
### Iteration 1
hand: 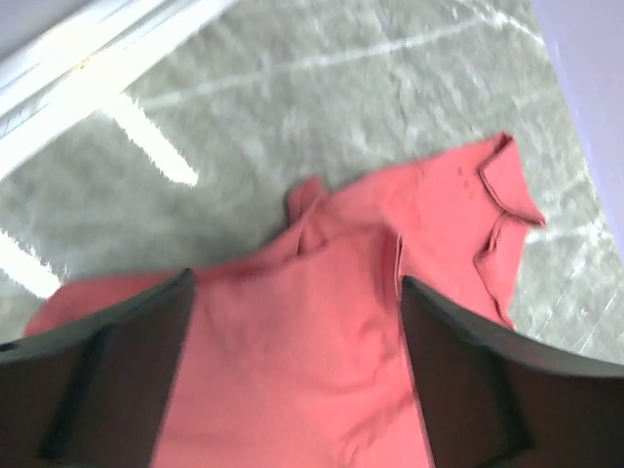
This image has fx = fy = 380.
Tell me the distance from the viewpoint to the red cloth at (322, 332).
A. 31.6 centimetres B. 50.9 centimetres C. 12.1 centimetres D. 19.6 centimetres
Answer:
A

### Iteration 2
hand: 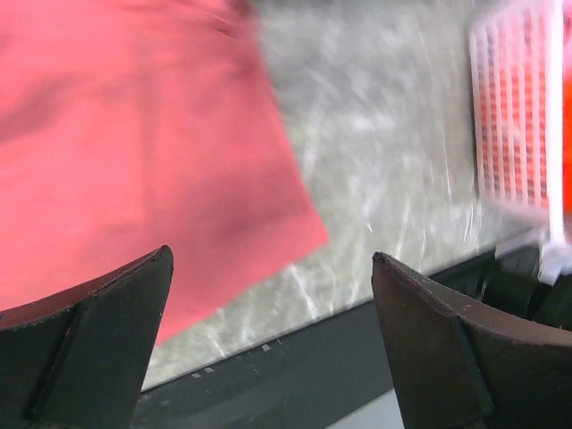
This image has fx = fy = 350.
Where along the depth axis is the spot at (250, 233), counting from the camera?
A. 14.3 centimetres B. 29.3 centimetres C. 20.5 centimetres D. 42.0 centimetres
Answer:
B

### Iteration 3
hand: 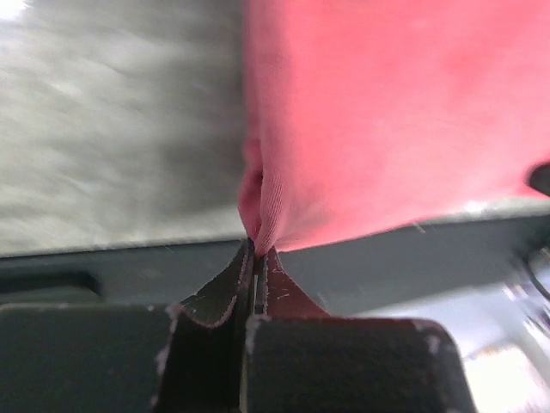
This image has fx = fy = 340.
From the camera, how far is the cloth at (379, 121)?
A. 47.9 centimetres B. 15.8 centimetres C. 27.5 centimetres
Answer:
B

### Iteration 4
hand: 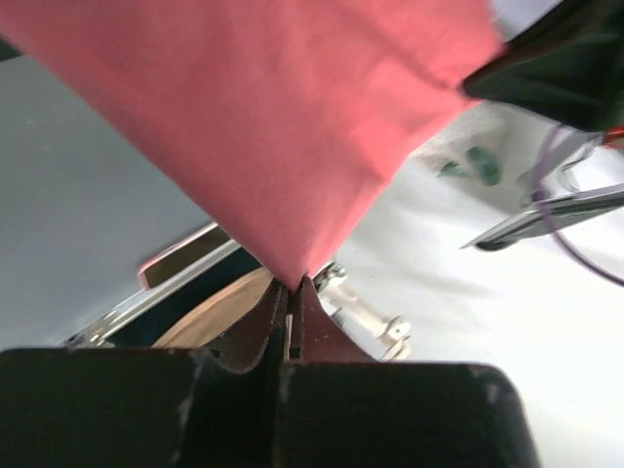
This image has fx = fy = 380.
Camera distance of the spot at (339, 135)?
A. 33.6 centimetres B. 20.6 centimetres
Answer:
B
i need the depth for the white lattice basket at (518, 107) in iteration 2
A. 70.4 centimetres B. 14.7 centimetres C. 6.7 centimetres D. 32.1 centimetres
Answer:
D
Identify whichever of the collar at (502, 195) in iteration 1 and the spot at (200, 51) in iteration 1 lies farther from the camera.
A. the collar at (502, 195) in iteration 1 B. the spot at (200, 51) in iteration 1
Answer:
A
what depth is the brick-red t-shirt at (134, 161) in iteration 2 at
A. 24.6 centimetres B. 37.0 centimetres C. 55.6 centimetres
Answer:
A
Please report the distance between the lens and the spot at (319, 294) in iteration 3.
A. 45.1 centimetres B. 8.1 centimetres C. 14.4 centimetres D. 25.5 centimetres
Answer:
D
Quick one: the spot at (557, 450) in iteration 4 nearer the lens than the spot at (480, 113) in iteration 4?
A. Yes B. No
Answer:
B
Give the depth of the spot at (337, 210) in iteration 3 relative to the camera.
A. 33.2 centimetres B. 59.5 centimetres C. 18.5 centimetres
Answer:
C
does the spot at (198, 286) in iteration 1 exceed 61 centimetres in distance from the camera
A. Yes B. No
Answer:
B
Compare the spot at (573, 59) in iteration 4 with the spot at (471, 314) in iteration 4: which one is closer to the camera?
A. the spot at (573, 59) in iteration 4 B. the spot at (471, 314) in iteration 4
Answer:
A
